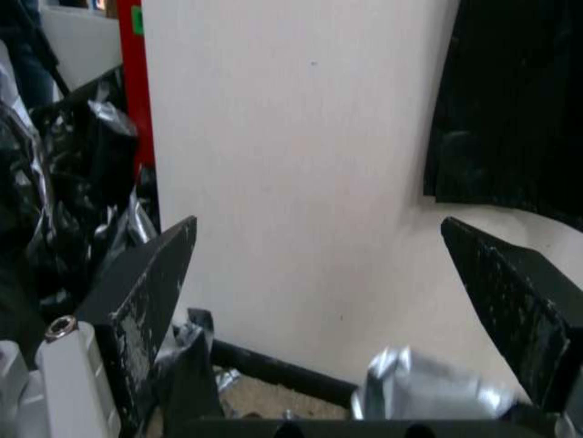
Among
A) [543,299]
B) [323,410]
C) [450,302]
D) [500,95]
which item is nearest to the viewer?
[543,299]

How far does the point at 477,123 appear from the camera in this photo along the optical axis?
377 mm

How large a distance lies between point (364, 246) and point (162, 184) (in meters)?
0.375

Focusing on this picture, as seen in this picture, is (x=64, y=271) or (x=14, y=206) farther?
(x=64, y=271)

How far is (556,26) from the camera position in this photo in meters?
0.319

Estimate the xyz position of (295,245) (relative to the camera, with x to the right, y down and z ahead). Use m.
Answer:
(0.006, 0.033, 0.526)

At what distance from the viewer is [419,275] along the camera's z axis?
0.486m

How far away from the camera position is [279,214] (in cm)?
51.3

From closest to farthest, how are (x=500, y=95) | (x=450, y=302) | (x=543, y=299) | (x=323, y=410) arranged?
(x=543, y=299)
(x=500, y=95)
(x=450, y=302)
(x=323, y=410)

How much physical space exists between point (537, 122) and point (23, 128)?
0.676 meters

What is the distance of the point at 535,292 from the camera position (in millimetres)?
80

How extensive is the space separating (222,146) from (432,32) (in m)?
0.330

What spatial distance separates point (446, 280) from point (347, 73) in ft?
0.956

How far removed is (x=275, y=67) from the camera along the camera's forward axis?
434 millimetres

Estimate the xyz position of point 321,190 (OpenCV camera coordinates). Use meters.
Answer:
(0.048, -0.036, 0.481)

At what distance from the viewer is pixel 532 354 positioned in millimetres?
82

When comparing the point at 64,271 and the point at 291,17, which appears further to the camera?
the point at 64,271

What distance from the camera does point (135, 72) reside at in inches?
25.39

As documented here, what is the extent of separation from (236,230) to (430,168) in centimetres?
33.1

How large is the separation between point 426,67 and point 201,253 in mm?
451

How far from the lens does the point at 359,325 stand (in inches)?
21.65

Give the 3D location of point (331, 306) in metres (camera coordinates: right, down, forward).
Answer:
(0.073, 0.120, 0.551)

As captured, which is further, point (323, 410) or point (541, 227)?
point (323, 410)
